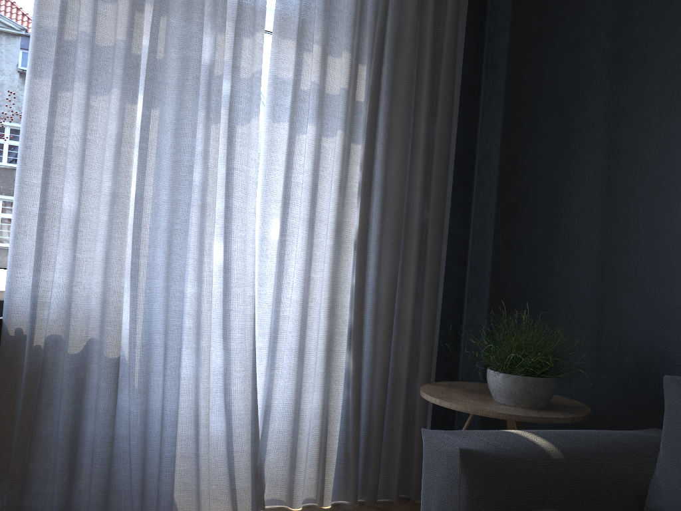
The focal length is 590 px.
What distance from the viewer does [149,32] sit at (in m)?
2.29

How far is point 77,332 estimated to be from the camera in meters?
2.16

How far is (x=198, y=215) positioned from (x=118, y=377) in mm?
685

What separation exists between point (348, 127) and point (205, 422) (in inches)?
53.9

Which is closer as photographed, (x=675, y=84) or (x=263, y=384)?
(x=675, y=84)

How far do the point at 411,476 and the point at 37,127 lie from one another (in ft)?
6.99

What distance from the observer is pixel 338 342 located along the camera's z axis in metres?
2.55

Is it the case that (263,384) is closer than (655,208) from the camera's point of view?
No

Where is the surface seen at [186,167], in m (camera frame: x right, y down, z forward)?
(-0.60, -0.38, 2.29)

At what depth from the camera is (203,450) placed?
229cm

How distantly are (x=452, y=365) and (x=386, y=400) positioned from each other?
54 cm

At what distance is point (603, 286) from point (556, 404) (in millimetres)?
500

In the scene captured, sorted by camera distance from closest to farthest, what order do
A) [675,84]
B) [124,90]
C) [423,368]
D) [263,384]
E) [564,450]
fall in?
[564,450]
[675,84]
[124,90]
[263,384]
[423,368]

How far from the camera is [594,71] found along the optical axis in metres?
2.37

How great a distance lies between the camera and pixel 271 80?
8.13ft

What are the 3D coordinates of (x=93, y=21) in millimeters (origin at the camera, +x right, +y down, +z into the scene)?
(-913, -899, 2180)

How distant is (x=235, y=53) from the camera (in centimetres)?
236

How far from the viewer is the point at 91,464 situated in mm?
2200

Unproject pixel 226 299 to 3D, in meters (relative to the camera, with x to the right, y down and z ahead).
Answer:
(-0.45, 0.14, 2.34)

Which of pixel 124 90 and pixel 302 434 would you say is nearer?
pixel 124 90

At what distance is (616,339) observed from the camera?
2155mm

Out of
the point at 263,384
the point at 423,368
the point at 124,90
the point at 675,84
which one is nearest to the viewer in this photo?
the point at 675,84

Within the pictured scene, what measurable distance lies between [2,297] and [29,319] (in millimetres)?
207
